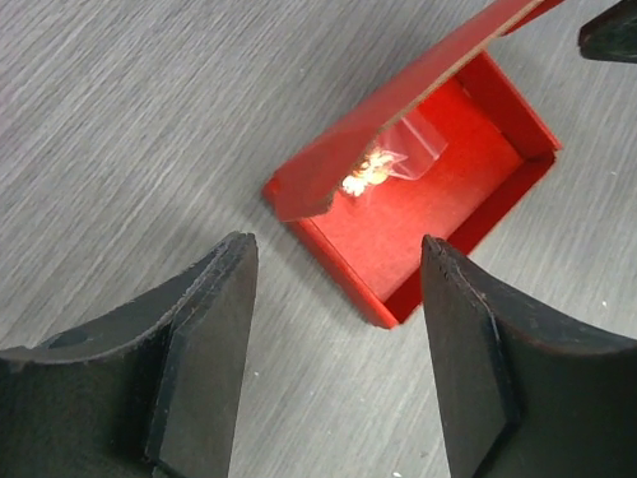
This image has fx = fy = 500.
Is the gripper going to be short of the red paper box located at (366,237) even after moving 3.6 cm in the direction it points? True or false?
true

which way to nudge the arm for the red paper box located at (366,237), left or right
right

